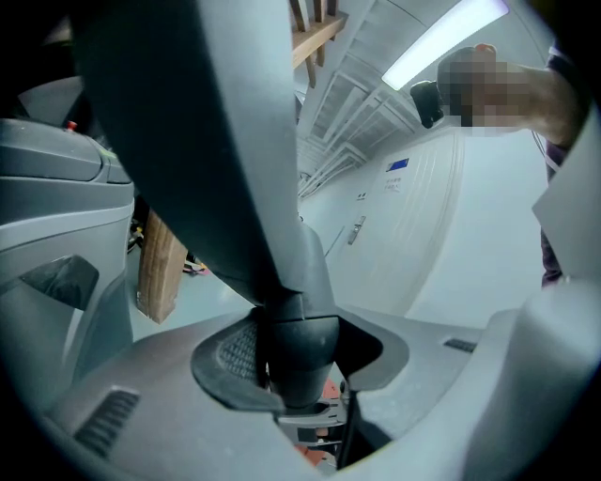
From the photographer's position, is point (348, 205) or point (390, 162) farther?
point (348, 205)

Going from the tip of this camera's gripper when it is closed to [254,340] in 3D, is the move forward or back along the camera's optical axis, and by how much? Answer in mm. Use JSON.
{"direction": "back", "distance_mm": 28}

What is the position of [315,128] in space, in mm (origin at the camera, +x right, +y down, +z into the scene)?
(288, -2115, 2298)

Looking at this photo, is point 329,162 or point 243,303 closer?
point 243,303

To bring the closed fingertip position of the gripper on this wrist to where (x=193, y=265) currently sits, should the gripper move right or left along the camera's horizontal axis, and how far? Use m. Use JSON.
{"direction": "left", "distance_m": 0.834}

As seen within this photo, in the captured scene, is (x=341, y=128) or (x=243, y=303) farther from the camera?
(x=341, y=128)

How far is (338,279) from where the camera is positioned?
1417 mm

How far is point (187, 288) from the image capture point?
0.811m

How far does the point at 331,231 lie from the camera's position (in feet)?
7.174

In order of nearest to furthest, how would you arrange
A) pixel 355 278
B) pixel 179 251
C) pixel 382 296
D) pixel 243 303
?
pixel 179 251, pixel 382 296, pixel 243 303, pixel 355 278

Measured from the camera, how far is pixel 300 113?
1.787 metres

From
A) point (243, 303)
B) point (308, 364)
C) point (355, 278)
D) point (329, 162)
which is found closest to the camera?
point (308, 364)

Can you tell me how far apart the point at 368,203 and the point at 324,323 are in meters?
1.647

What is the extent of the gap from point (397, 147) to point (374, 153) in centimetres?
58.8

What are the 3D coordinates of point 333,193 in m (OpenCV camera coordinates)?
(0.713, -0.966, 2.862)

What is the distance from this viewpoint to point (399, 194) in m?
1.080

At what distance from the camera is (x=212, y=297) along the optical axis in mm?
895

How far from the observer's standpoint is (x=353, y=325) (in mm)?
75

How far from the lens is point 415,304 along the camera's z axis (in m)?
0.622

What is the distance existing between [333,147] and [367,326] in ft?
9.597

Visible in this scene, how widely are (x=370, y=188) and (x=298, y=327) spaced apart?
192.2cm

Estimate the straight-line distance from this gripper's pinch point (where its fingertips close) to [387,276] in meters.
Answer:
1.017

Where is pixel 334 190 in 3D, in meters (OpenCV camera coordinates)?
(0.739, -1.034, 2.876)

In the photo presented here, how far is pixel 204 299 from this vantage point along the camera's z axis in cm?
82.7

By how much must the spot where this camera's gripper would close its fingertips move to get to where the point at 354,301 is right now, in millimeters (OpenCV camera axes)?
(443, 462, 965)

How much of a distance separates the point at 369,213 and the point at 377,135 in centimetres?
133.5

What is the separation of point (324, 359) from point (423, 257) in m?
0.963
